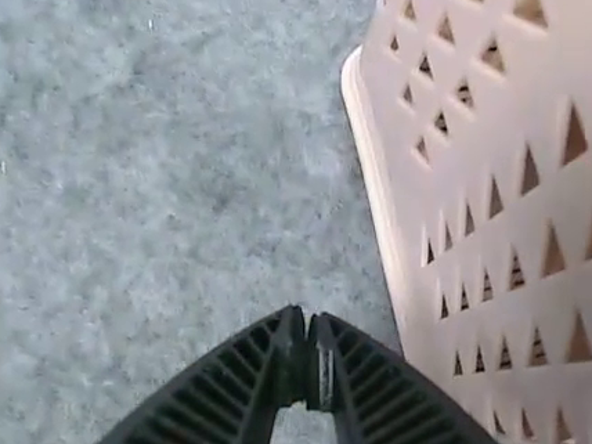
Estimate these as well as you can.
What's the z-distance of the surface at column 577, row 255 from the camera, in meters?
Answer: The camera is separated from the surface at column 577, row 255 by 0.101 meters.
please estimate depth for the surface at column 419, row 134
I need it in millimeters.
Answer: The z-distance from the camera to the surface at column 419, row 134 is 171 millimeters.
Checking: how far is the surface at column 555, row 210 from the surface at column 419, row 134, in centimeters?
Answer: The segment joining the surface at column 555, row 210 and the surface at column 419, row 134 has a length of 6.9 centimeters.
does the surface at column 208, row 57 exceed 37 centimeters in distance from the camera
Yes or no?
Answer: no
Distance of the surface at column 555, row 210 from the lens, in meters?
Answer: In camera coordinates, the surface at column 555, row 210 has a depth of 0.106 meters.
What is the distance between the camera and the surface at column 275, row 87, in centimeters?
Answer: The depth of the surface at column 275, row 87 is 22.3 centimeters.
